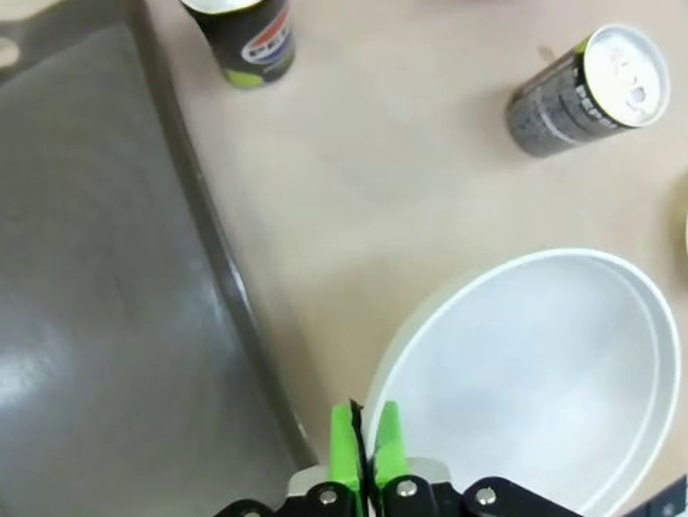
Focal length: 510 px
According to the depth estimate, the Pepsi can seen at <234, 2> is eight inches from the camera.
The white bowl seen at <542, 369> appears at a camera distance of six inches.
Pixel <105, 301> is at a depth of twelve inches.
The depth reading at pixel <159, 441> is twelve inches.
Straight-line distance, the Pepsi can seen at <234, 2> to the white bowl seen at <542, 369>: seven inches.
